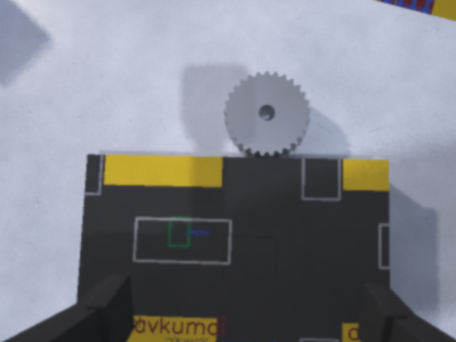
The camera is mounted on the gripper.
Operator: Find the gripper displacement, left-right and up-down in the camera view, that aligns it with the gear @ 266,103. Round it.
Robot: 0 inches to the right and 3 inches up
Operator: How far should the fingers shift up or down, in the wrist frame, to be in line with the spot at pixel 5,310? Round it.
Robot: 1 inch down
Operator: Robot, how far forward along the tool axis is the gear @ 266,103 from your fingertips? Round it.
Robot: Around 2 inches
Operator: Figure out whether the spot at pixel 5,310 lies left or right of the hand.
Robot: Left
